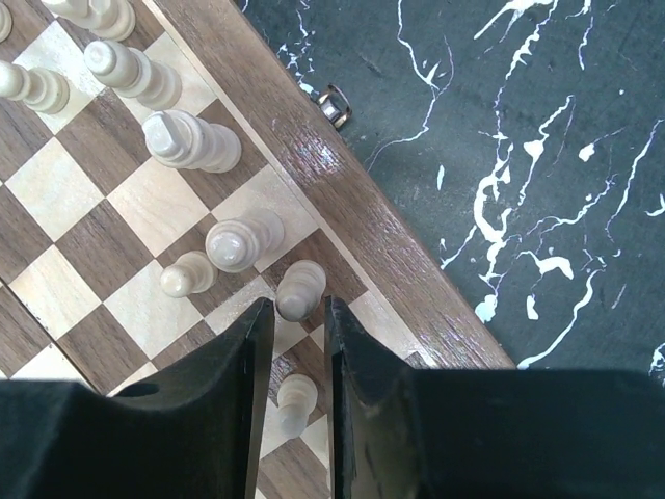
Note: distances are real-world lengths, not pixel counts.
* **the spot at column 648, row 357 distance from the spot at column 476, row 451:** 211 millimeters
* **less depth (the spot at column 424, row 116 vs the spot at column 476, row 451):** The spot at column 476, row 451
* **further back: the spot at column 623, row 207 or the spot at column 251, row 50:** The spot at column 623, row 207
